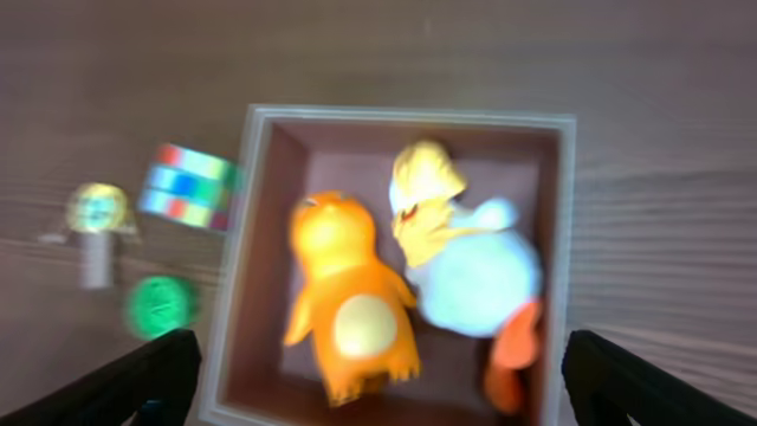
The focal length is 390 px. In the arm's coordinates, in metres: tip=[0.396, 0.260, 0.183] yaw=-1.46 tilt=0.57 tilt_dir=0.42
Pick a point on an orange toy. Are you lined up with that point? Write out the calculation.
Orange toy: pixel (356, 296)
Where the gripper would land: (421, 294)
Error right in the picture ≈ -0.039 m
Error up in the picture ≈ -0.002 m
Picture right, in the arm's axes = (cos(yaw), sin(yaw)) = (cos(-1.46), sin(-1.46)) = (0.111, -0.994)
Picture up, in the arm's axes = (-sin(yaw), cos(yaw)) = (0.994, 0.111)
Move = error right × picture right + error up × picture up = -0.039 × (0.111, -0.994) + (-0.002) × (0.994, 0.111) = (-0.006, 0.039) m
New position = tip + move = (0.396, 0.260) + (-0.006, 0.039) = (0.390, 0.299) m
Distance to move = √((-0.006)² + 0.039²) = 0.039 m
Lined up (within 0.02 m)? 0.039 ≥ 0.02, so no
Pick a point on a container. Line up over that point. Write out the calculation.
Container: pixel (316, 148)
Where the gripper would land: (421, 294)
Error right in the picture ≈ -0.086 m
Error up in the picture ≈ 0.109 m
Picture right, in the arm's axes = (cos(yaw), sin(yaw)) = (cos(-1.46), sin(-1.46)) = (0.111, -0.994)
Picture up, in the arm's axes = (-sin(yaw), cos(yaw)) = (0.994, 0.111)
Move = error right × picture right + error up × picture up = -0.086 × (0.111, -0.994) + 0.109 × (0.994, 0.111) = (0.099, 0.098) m
New position = tip + move = (0.396, 0.260) + (0.099, 0.098) = (0.495, 0.358) m
Distance to move = √(0.099² + 0.098²) = 0.139 m
Lined up already (within 0.02 m)? 0.139 ≥ 0.02, so no
